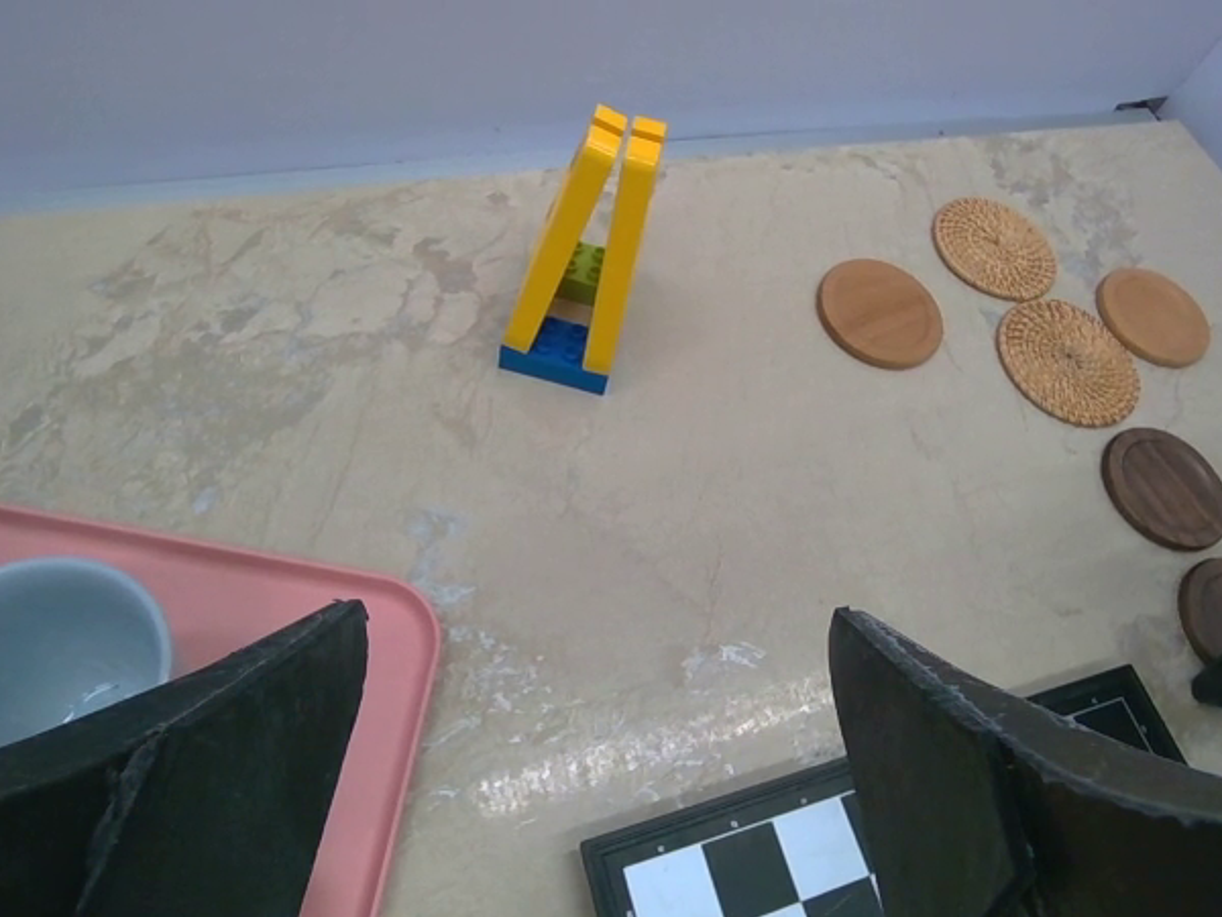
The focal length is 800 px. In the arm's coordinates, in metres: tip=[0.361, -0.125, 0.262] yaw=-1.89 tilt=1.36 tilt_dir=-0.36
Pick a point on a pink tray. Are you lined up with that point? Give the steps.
Pink tray: pixel (227, 596)
Spot straight below the gripper: (526, 812)
Error right in the image ~ -0.147 m
Error up in the image ~ 0.092 m
Image right, in the arm's axes = (cos(yaw), sin(yaw)) = (cos(-1.89), sin(-1.89)) = (-0.314, -0.949)
Image up, in the arm's axes = (-sin(yaw), cos(yaw)) = (0.949, -0.314)
Move = error right * image right + error up * image up = -0.147 * (-0.314, -0.949) + 0.092 * (0.949, -0.314) = (0.133, 0.111) m
Goal = tip + move = (0.361, -0.125) + (0.133, 0.111) = (0.494, -0.014) m
Distance to move = sqrt(0.133**2 + 0.111**2) = 0.173 m
Lined up (within 0.02 m)? 0.173 >= 0.02, so no
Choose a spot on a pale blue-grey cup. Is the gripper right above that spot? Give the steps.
Pale blue-grey cup: pixel (72, 636)
Spot straight below the gripper: (526, 812)
Error right in the image ~ -0.183 m
Error up in the image ~ 0.052 m
Image right, in the arm's axes = (cos(yaw), sin(yaw)) = (cos(-1.89), sin(-1.89)) = (-0.314, -0.949)
Image up, in the arm's axes = (-sin(yaw), cos(yaw)) = (0.949, -0.314)
Move = error right * image right + error up * image up = -0.183 * (-0.314, -0.949) + 0.052 * (0.949, -0.314) = (0.107, 0.157) m
Goal = tip + move = (0.361, -0.125) + (0.107, 0.157) = (0.468, 0.032) m
Distance to move = sqrt(0.107**2 + 0.157**2) = 0.190 m
Lined up (within 0.02 m)? 0.190 >= 0.02, so no
